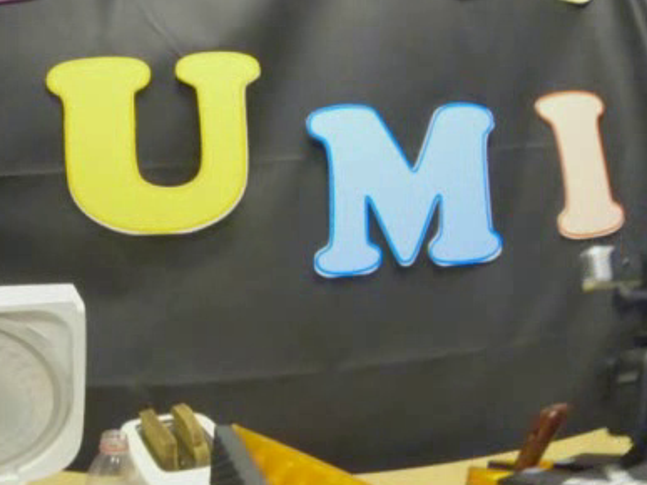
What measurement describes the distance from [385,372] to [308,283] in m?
0.23

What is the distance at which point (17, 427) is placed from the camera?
0.48m

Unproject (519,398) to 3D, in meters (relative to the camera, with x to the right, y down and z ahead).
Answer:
(0.418, 0.335, 0.975)

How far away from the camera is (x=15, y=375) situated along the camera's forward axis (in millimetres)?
456

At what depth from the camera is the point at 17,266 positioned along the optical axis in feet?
2.55

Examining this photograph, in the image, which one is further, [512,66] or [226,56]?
[512,66]

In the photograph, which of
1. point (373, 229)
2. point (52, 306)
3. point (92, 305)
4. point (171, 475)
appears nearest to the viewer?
point (52, 306)

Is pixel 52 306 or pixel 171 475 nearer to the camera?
pixel 52 306

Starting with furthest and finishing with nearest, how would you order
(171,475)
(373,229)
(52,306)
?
(373,229)
(171,475)
(52,306)

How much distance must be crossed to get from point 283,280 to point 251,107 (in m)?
0.33

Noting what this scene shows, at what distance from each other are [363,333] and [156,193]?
44.6 cm

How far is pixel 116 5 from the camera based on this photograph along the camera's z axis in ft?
2.69

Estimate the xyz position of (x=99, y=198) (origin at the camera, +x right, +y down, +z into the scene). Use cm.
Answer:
(-36.3, -8.2, 81.0)

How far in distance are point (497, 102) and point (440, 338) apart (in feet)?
1.59

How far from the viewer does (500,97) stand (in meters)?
0.96

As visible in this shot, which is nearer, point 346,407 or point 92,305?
point 92,305

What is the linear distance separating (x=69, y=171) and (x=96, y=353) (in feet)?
1.17

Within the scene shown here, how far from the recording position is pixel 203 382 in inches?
34.14

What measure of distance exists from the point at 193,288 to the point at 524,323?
625mm

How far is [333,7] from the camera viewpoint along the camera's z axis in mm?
896

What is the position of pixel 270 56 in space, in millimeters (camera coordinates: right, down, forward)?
(-74, -362, 878)

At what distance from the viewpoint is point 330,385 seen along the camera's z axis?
3.004 feet

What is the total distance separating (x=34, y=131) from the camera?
0.78 m
